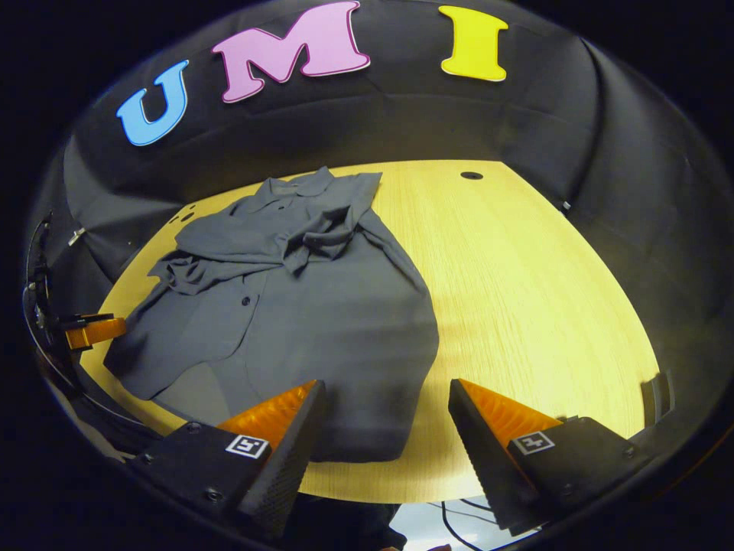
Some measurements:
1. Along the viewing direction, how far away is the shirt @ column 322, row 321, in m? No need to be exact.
0.25 m
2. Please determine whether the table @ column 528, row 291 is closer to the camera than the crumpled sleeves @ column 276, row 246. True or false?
true
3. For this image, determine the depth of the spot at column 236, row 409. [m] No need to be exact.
0.18 m
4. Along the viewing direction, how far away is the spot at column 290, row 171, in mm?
640 mm
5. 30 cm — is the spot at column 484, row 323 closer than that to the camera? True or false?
true
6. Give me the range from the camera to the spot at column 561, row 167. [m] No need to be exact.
0.46 m
